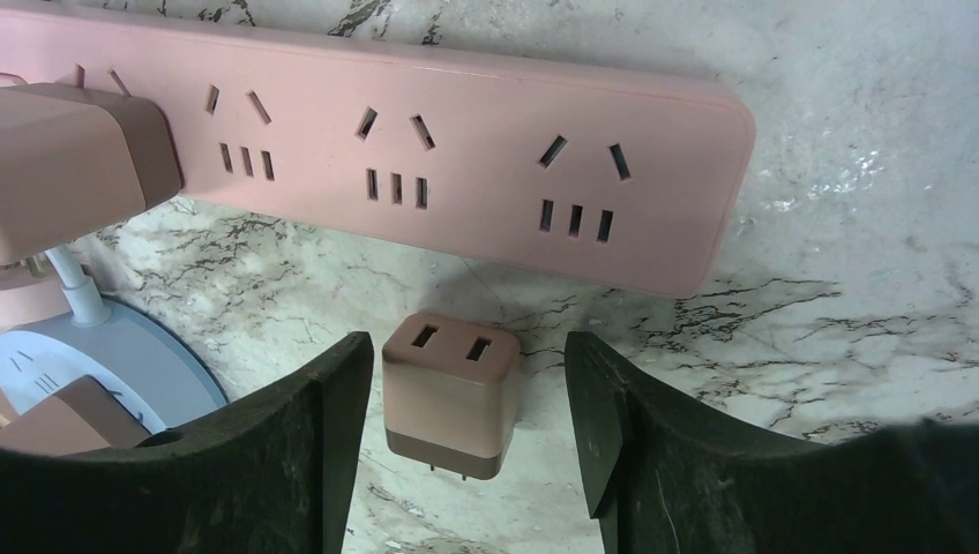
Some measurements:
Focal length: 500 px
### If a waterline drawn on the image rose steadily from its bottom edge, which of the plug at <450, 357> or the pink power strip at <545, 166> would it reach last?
the pink power strip

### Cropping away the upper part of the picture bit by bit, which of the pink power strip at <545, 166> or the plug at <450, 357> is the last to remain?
the plug

